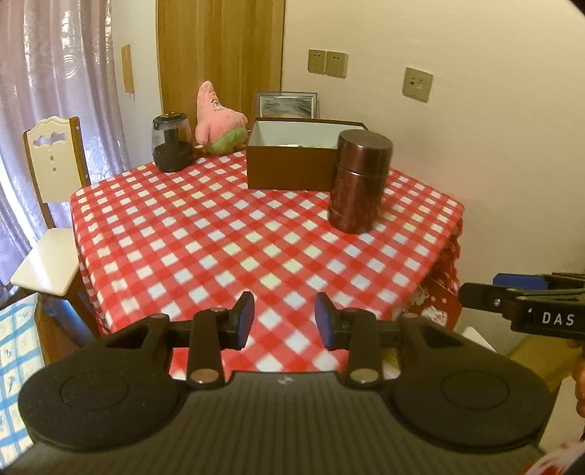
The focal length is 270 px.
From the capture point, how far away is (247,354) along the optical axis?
34.8 centimetres

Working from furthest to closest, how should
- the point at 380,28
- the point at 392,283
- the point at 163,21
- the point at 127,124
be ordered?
the point at 127,124, the point at 380,28, the point at 163,21, the point at 392,283

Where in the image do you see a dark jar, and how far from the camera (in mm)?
(171, 142), 711 mm

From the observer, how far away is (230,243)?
20.87 inches

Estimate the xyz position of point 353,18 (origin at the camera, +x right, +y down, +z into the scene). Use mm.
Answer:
(222, -686, 662)

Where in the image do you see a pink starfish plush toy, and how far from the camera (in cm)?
(215,118), 76.7 cm

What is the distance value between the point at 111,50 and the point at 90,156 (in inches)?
25.31

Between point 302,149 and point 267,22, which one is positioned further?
point 267,22

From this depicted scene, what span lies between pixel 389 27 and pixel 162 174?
0.816 meters

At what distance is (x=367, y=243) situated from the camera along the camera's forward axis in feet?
1.781

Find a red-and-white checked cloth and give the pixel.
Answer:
(219,238)

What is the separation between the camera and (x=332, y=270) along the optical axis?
48.6cm

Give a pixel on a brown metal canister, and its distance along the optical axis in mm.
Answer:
[359, 181], 495 mm

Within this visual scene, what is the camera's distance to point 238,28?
742mm

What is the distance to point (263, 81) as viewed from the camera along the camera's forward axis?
949 millimetres

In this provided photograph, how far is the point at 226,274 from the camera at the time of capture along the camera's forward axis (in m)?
0.464

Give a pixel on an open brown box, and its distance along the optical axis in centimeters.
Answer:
(293, 157), 62.7 centimeters

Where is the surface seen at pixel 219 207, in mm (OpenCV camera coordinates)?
(-152, -57, 626)

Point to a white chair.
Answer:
(51, 189)

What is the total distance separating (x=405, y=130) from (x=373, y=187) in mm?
385

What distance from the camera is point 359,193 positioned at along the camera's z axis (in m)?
0.508

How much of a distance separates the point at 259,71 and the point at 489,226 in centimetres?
96.2

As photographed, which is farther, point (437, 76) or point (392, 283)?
point (437, 76)
